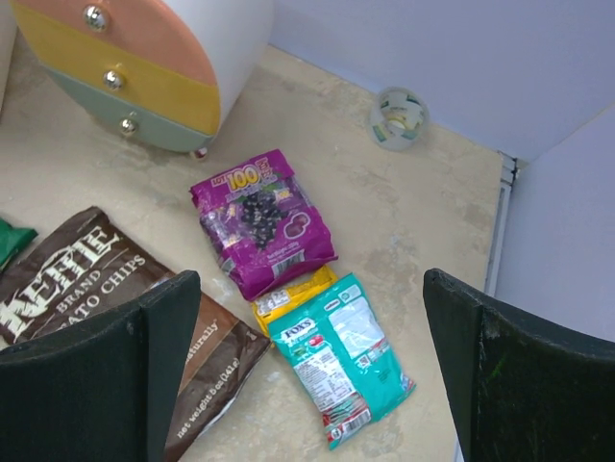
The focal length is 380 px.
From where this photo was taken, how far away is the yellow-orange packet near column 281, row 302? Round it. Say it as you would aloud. forty-six centimetres
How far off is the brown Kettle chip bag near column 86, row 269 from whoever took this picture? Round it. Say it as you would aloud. forty-two centimetres
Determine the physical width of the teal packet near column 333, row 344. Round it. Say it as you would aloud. twelve centimetres
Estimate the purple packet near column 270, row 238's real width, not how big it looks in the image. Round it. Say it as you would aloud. thirteen centimetres
